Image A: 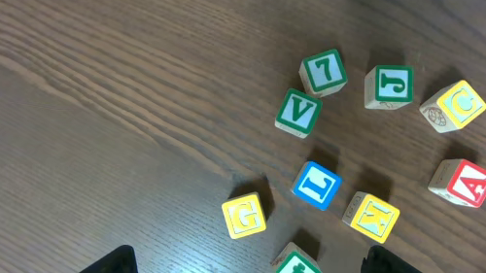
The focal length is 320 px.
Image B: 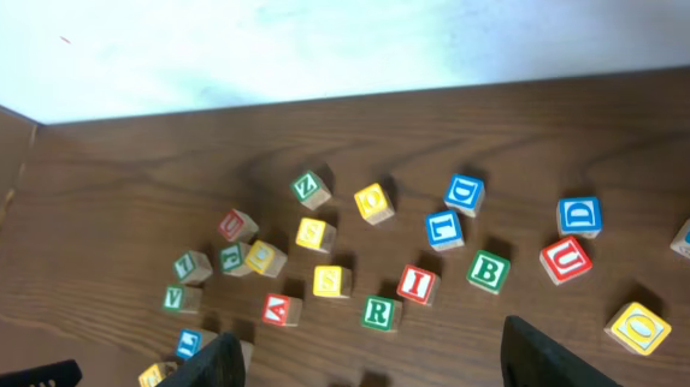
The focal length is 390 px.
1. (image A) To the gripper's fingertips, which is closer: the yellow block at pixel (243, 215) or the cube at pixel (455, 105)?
the yellow block
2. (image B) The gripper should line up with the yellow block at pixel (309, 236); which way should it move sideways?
left
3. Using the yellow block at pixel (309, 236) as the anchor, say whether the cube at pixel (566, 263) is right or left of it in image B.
right
